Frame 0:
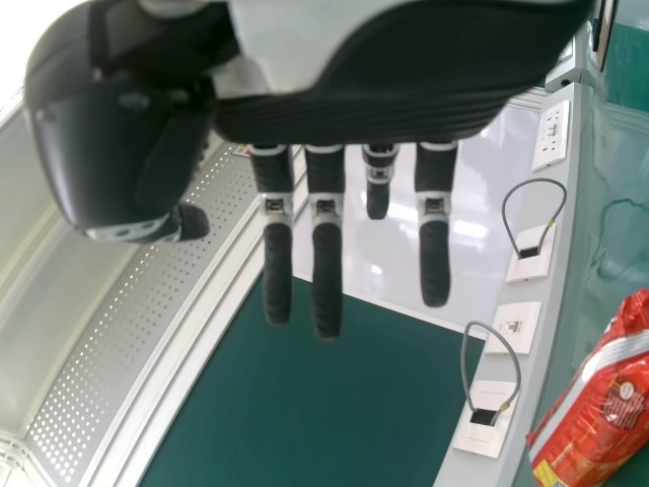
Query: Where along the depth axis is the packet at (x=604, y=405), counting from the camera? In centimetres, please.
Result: 14.5
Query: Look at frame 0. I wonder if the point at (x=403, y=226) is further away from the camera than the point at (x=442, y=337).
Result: yep
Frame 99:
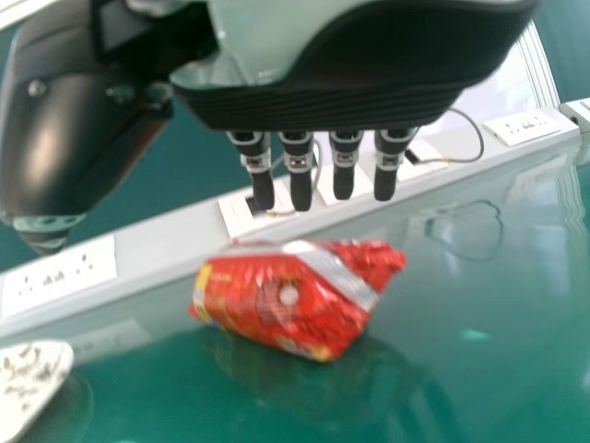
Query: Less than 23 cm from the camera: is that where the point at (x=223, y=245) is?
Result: nope
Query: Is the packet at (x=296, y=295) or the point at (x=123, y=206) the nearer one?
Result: packet at (x=296, y=295)
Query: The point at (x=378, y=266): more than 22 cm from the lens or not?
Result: nope
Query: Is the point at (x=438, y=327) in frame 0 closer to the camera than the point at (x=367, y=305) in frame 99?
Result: nope
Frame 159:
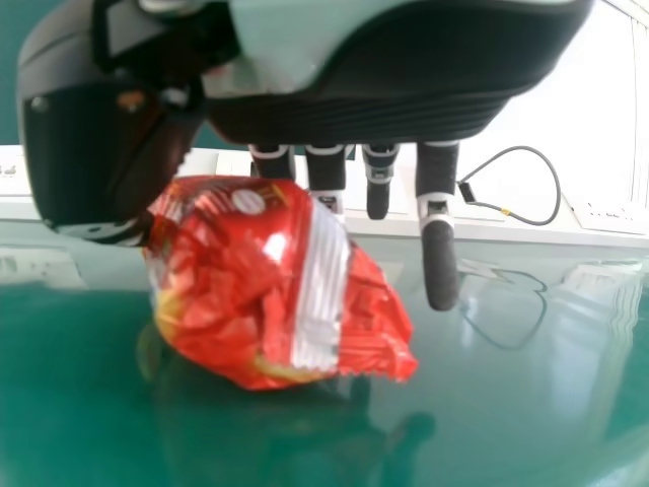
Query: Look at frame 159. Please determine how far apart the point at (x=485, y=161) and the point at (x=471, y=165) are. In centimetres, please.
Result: 3.6
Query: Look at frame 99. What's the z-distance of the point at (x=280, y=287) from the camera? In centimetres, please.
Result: 14.4
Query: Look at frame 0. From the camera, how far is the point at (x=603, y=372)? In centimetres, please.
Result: 15.1
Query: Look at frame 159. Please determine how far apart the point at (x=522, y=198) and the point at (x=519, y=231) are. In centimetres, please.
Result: 7.9
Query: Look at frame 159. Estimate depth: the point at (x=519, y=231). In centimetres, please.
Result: 49.1
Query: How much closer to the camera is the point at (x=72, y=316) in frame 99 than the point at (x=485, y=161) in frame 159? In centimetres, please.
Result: 16.1
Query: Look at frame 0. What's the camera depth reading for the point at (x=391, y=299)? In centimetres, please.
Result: 66.7
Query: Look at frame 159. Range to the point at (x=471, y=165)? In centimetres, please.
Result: 56.1
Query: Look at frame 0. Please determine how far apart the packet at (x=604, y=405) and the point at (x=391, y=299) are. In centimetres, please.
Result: 52.4
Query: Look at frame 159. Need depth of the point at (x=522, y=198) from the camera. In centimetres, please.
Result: 54.2
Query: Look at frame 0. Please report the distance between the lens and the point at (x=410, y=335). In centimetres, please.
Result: 63.0
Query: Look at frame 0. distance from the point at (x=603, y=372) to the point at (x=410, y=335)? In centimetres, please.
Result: 48.9
